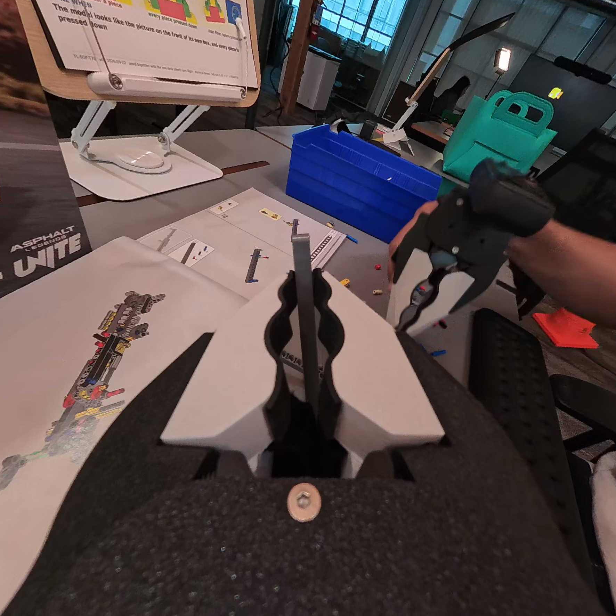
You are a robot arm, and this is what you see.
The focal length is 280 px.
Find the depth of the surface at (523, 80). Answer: 189.6 inches
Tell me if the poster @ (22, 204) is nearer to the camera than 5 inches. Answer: no
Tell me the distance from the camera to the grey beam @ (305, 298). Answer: 5.3 inches
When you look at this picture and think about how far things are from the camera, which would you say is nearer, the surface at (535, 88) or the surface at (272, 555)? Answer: the surface at (272, 555)
